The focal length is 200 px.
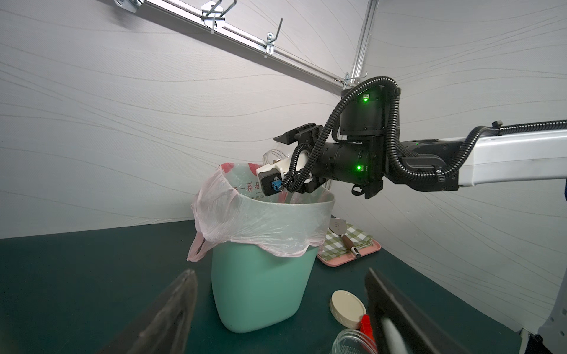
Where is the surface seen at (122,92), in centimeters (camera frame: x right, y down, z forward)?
(-38.0, -17.8, 47.8)

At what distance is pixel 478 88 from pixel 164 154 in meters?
0.966

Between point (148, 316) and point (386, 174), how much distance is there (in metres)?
0.251

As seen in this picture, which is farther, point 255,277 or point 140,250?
point 140,250

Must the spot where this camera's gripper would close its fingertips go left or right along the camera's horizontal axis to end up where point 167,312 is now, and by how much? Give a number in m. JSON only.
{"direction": "left", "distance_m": 0.040}

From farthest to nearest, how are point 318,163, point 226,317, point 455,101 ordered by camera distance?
point 455,101 > point 226,317 > point 318,163

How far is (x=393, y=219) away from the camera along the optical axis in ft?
2.608

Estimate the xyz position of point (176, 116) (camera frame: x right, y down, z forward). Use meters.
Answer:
(-0.294, -0.143, 0.561)

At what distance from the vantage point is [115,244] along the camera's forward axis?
0.511m

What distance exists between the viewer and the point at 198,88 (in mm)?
570

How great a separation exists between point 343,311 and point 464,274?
476 mm

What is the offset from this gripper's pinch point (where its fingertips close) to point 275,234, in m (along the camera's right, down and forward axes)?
(-0.008, 0.041, 0.209)

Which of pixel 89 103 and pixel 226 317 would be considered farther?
pixel 89 103

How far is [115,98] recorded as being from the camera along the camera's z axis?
1.559ft

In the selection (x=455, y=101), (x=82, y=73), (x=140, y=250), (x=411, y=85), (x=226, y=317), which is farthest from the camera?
(x=411, y=85)

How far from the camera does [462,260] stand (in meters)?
0.627

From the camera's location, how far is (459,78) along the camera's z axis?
25.44 inches

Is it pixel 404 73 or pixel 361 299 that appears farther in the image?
pixel 404 73

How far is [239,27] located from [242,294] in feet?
2.048

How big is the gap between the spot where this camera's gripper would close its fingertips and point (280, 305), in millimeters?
340

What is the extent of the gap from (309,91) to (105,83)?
0.635 meters

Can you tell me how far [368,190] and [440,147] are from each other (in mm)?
93

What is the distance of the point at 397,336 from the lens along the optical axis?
7.5 centimetres

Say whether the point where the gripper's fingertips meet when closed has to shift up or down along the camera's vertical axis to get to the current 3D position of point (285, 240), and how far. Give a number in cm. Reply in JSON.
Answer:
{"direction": "down", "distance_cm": 5.1}

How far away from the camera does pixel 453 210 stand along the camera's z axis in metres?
0.651

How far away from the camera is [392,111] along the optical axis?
0.229 metres

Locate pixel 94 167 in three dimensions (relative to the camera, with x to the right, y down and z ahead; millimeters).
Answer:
(-462, -8, 492)
